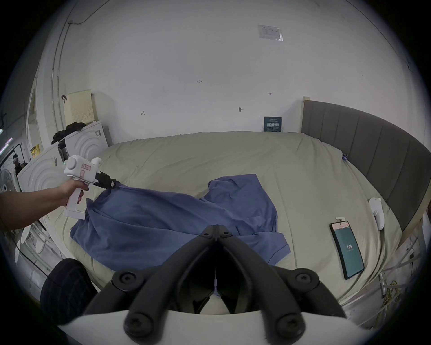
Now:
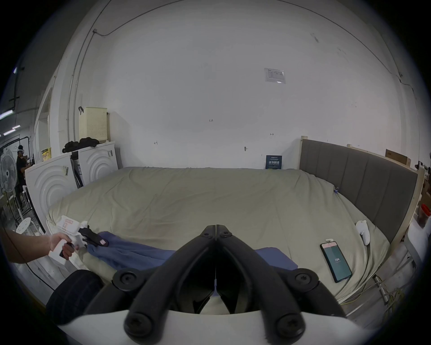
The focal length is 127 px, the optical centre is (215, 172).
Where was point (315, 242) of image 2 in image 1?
[324, 220]
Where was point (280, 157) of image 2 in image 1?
[279, 119]
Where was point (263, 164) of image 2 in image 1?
[261, 126]
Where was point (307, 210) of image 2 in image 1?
[313, 178]
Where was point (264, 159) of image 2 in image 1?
[261, 120]
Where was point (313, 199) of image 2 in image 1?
[320, 165]
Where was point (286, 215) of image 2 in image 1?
[287, 183]
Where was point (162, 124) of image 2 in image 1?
[147, 92]
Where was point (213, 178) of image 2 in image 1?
[203, 142]
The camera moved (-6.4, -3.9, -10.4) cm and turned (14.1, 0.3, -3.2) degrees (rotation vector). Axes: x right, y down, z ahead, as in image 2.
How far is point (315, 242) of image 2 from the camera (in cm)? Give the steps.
Same point in image 1: (324, 220)
Lens distortion: too large to triangulate
Depth: about 31.2 cm
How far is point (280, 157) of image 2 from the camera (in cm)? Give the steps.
Same point in image 1: (279, 119)
Lens distortion: too large to triangulate
Depth: about 122.4 cm
